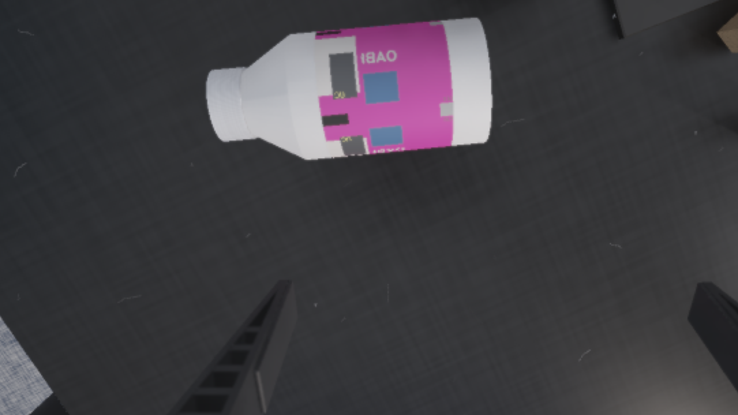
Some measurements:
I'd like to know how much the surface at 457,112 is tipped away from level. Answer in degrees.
25°
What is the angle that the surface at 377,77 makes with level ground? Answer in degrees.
12°
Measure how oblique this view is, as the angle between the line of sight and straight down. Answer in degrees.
13°
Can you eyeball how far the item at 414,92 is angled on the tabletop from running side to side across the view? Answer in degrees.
6°
